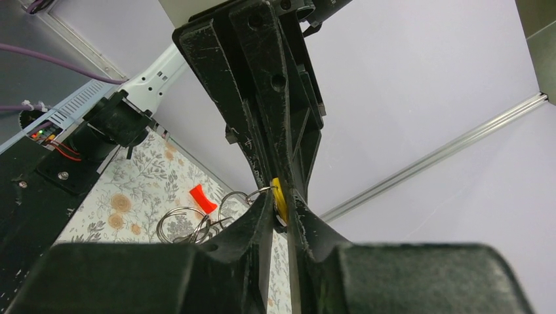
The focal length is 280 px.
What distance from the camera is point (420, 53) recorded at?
30.45 inches

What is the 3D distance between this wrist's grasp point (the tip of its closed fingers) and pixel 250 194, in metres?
0.789

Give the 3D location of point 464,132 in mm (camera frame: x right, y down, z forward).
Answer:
(611, -93, 935)

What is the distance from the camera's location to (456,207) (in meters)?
0.831

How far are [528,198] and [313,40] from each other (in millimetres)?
700

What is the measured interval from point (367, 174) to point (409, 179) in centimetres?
14.7

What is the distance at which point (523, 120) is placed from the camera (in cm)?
88.1

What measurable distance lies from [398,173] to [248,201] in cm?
54.0

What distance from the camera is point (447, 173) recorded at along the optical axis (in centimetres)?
91.8

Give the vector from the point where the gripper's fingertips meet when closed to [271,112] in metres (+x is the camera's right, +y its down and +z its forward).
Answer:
(-0.004, -0.044, 0.007)

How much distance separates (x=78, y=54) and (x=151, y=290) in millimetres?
806

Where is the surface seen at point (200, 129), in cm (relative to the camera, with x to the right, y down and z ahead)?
(-24.0, -9.4, 85.3)

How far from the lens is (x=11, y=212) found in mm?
370

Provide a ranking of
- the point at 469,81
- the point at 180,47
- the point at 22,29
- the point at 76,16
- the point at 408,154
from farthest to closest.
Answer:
the point at 408,154 → the point at 469,81 → the point at 76,16 → the point at 22,29 → the point at 180,47

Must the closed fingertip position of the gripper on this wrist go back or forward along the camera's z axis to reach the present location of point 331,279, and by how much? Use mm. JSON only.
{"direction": "back", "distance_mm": 113}

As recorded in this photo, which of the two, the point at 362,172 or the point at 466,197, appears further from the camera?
the point at 362,172

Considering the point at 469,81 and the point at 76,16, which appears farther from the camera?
the point at 469,81

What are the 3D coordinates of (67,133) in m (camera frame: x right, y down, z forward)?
(-0.385, -0.048, 0.508)

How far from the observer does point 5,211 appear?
365mm

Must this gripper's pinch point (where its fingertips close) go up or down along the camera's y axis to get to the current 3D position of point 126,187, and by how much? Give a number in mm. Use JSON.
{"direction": "down", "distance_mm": 35}

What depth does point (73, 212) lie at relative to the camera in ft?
1.438

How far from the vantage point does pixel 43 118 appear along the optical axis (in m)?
0.485

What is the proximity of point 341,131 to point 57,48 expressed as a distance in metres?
0.748

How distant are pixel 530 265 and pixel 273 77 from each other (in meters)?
0.810

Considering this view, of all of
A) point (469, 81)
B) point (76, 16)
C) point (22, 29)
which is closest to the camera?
point (22, 29)

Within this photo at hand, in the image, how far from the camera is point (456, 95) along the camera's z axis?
33.55 inches

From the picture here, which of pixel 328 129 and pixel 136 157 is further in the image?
pixel 328 129
